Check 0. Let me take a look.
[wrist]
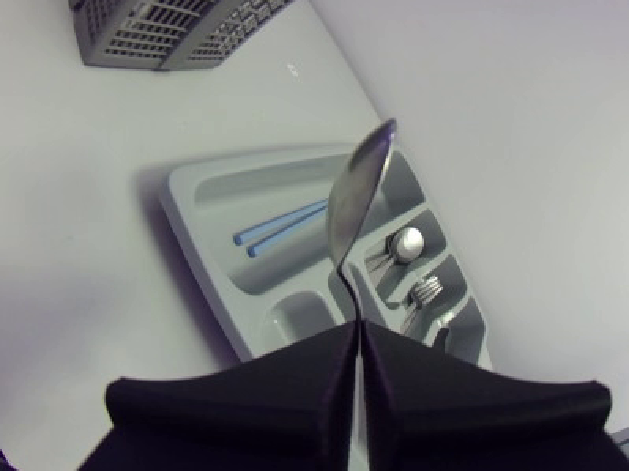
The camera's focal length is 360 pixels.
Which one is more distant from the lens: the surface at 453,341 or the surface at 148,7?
The surface at 453,341.
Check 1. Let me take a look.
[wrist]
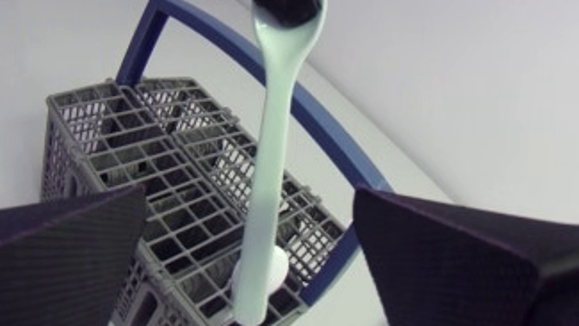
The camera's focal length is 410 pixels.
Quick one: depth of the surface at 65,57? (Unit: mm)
479mm.
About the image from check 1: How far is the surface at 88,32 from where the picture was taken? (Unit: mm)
549mm.
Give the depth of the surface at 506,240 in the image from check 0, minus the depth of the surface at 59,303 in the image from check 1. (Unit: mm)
554mm.
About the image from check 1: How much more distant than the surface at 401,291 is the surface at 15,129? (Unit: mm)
267mm.
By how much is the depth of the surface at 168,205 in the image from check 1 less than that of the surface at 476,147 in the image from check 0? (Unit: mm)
353mm.
